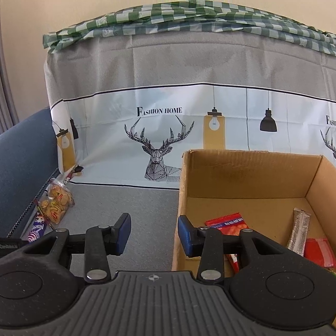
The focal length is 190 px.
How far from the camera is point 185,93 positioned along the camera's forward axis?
49.6 centimetres

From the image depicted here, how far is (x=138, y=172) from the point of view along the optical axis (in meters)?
0.49

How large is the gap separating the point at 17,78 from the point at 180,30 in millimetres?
772

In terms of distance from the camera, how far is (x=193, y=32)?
43.9 centimetres

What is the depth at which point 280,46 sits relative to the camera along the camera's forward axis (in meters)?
0.43

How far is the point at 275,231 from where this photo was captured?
0.28 metres

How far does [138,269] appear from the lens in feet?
0.88

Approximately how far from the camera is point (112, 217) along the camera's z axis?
0.36 m

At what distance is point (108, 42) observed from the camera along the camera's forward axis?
45.4 cm

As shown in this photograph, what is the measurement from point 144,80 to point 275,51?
0.41 metres

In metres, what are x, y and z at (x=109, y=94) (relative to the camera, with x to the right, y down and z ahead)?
(-0.164, -0.211, 0.503)

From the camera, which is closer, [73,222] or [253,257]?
[253,257]

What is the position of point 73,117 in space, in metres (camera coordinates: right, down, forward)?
(-0.281, -0.154, 0.521)

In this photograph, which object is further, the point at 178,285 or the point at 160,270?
the point at 160,270

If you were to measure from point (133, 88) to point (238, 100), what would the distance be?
29.4cm

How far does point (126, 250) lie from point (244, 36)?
23.99 inches
